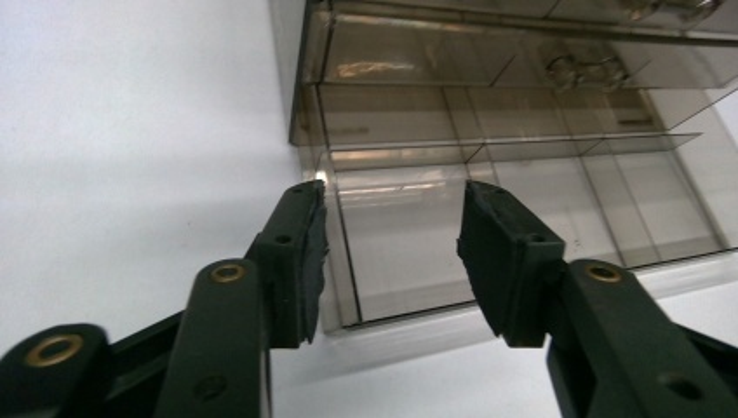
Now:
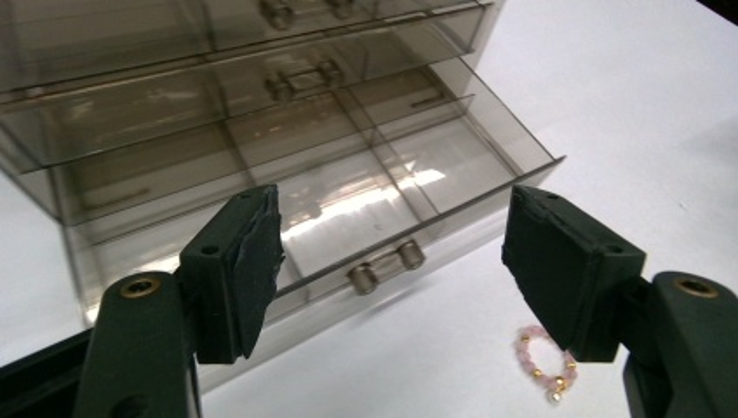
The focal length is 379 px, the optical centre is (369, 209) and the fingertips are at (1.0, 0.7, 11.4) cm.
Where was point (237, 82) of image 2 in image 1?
[518, 54]
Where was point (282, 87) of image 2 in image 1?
[570, 74]
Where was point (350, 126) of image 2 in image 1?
[561, 125]
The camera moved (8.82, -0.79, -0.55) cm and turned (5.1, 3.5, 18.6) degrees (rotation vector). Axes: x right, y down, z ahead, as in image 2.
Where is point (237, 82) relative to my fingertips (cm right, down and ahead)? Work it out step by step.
Same point in image 1: (518, 54)
Lens distortion: small
Without the rotation = (518, 54) rotated by (-5.1, -3.5, -18.6) degrees = (439, 61)
Shift in x = 439 − 237 = 202 px
Pixels from centre = 439 − 369 = 70 px
Depth = (focal length × move right − pixels from centre × move ahead) / shift = (379 × 8.82 − 70 × (-0.55)) / 202 = (3342.78 − (-38.5)) / 202 = 3381.28 / 202 = 16.7 cm
Right of the camera = (x − centre x) × depth / focal length = (237 − 369) × 16.7 / 379 = -5.8 cm
Down from the camera = (y − centre y) × depth / focal length = (82 − 209) × 16.7 / 379 = -5.6 cm
From the fingertips = (right, down, depth) − fingertips = (-5.8, -5.6, 16.7) − (1.0, 0.7, 11.4) = (-6.8, -6.3, 5.3) cm
Would the fingertips close on that exact spot? no
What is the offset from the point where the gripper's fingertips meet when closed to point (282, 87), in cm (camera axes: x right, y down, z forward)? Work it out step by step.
Same point in image 1: (570, 74)
Lens distortion: small
Without the rotation = (570, 74) rotated by (-5.1, -3.5, -18.6) degrees = (491, 64)
Shift in x = 491 − 282 = 209 px
Pixels from centre = 491 − 369 = 122 px
Depth = (focal length × move right − pixels from centre × move ahead) / shift = (379 × 8.82 − 122 × (-0.55)) / 209 = (3342.78 − (-67.1)) / 209 = 3409.88 / 209 = 16.3 cm
Right of the camera = (x − centre x) × depth / focal length = (282 − 369) × 16.3 / 379 = -3.7 cm
Down from the camera = (y − centre y) × depth / focal length = (87 − 209) × 16.3 / 379 = -5.2 cm
From the fingertips = (right, down, depth) − fingertips = (-3.7, -5.2, 16.3) − (1.0, 0.7, 11.4) = (-4.7, -5.9, 4.9) cm
Would the fingertips close on that exact spot? no
